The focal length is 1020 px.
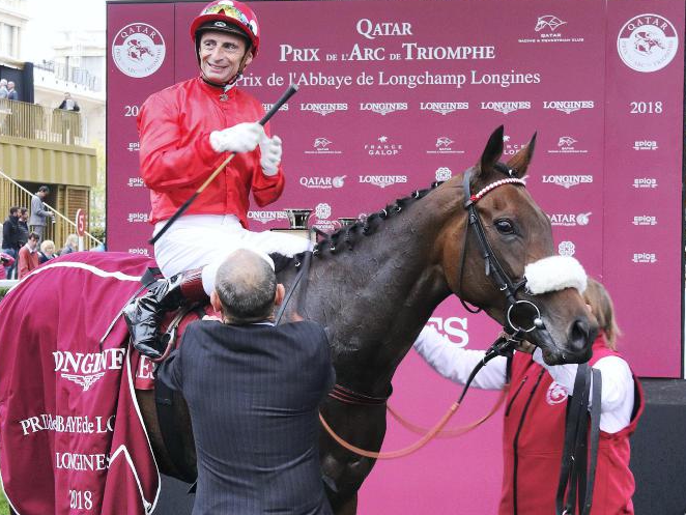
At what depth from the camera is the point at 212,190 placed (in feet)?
12.4

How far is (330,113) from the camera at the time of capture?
233 inches

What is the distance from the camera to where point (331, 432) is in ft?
11.0

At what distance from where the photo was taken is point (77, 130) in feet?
110

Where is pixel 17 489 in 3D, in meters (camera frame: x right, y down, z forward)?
(-1.34, 0.95, 4.15)

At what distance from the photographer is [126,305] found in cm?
378

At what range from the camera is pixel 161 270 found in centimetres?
391

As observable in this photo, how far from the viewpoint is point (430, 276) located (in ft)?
11.3

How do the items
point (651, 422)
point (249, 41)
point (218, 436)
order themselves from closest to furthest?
point (218, 436)
point (249, 41)
point (651, 422)

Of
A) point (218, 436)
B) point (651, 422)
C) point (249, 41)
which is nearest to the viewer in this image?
point (218, 436)

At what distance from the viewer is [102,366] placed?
3827 millimetres

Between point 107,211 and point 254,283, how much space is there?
347 cm

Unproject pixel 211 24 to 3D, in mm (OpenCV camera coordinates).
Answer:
(-485, -862, 3755)

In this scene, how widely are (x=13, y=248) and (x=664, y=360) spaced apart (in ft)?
52.8

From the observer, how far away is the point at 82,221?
65.4 ft

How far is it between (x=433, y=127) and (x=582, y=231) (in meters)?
1.03

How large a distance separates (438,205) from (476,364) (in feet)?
2.61

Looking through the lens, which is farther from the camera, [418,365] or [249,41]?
[418,365]

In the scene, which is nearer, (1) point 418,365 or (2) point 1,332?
(2) point 1,332

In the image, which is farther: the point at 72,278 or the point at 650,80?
the point at 650,80

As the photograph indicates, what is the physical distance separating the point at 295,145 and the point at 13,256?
47.1 ft

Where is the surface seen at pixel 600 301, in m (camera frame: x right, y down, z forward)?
(0.88, 0.15, 3.49)

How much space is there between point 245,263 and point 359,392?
3.10 ft
